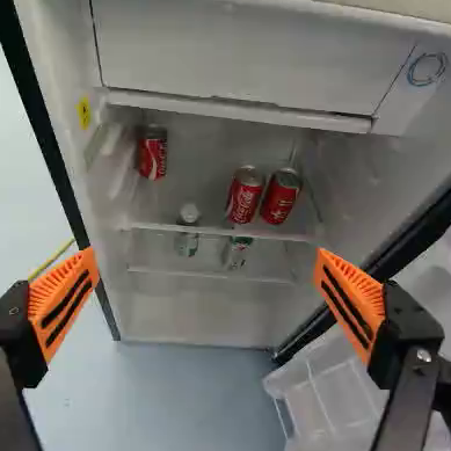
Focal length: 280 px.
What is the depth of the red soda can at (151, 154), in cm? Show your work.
True size ≈ 11.1 cm
Edges: (150, 179), (154, 124)
Apparent size = sqrt((154 - 150)^2 + (179 - 124)^2) = 55 px
Distance from the camera = focal length * true size / apparent size = 280 * 11.1 / 55 = 56.5 cm
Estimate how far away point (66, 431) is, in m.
0.591
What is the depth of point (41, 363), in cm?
12.0
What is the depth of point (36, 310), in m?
0.122
